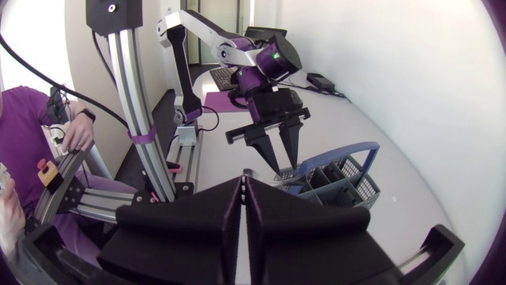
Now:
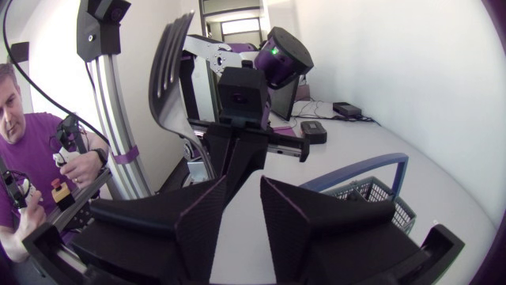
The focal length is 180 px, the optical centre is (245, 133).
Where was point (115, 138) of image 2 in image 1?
[135, 119]
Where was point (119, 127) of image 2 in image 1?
[141, 107]
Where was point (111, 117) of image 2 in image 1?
[134, 97]
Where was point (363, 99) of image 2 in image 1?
[337, 75]
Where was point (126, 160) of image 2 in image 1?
[148, 140]
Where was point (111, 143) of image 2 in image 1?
[130, 123]
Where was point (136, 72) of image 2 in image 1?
hidden
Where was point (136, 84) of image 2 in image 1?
hidden
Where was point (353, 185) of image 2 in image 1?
[331, 159]
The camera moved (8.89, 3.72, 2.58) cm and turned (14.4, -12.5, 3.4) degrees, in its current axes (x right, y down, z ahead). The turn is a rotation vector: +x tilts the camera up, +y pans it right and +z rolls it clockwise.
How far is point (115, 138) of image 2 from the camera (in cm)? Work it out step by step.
Match in image 1: (135, 119)
Lens distortion: too large to triangulate
Estimated depth ≈ 21.0 cm
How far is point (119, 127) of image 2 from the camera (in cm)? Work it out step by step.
Match in image 1: (141, 107)
Lens distortion: too large to triangulate
Estimated depth ≈ 20.8 cm
